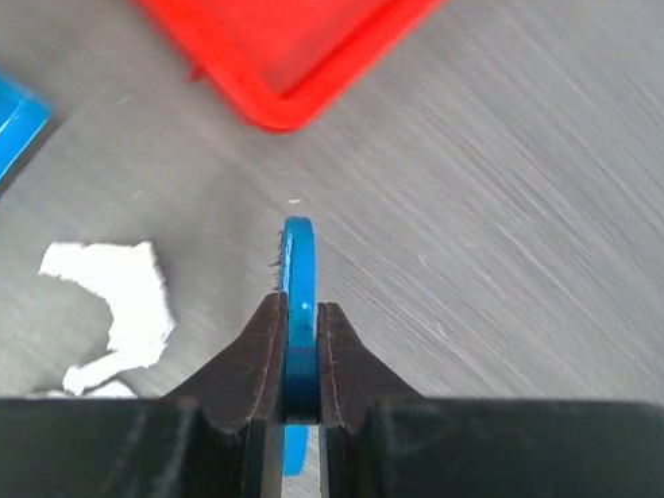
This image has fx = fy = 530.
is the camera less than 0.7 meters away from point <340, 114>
yes
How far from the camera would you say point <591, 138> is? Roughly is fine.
I'd say 40 centimeters.
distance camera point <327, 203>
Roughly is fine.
About 33 centimeters from the camera.
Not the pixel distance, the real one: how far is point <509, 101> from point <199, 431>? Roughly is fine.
Somewhere around 38 centimeters.
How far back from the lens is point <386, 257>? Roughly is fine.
Close to 34 centimeters.
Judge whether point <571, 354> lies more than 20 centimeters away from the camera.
yes
